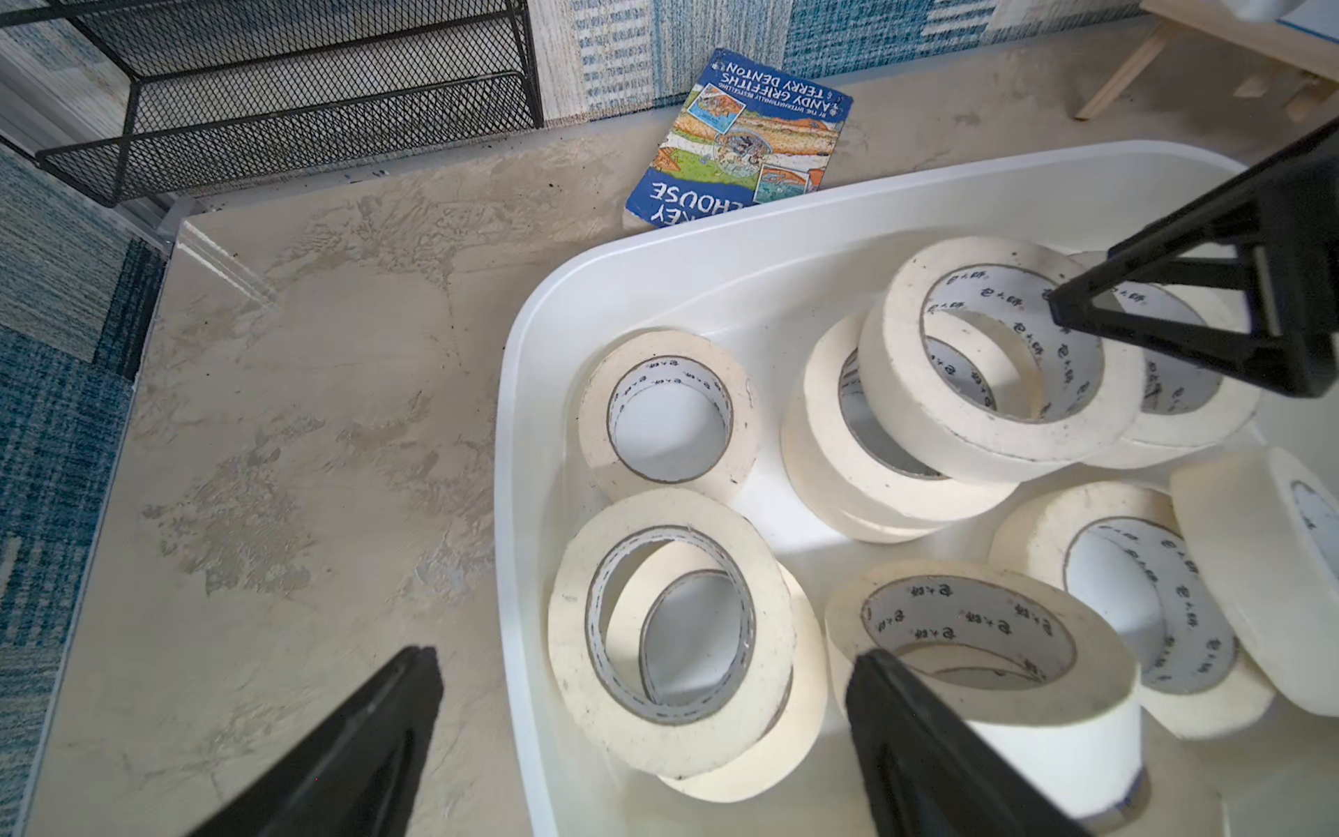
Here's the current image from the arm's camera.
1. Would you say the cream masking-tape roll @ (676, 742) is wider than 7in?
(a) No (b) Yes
a
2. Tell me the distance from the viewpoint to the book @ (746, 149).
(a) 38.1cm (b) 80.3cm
a
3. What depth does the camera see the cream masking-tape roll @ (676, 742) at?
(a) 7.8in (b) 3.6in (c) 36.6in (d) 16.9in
a
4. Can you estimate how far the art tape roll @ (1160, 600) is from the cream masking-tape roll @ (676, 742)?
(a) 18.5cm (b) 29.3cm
b
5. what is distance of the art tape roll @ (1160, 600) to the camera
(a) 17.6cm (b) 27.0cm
b
